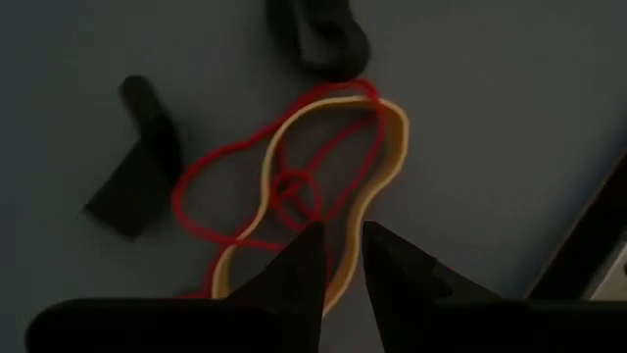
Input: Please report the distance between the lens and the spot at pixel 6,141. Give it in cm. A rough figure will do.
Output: 11 cm.
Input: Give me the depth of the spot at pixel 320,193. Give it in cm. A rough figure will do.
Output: 13 cm.
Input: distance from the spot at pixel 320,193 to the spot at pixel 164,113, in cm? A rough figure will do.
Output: 6 cm.
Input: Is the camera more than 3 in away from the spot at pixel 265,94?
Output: Yes.
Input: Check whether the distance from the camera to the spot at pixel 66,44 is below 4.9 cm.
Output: No.
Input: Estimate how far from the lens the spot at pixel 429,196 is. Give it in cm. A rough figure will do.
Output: 14 cm.
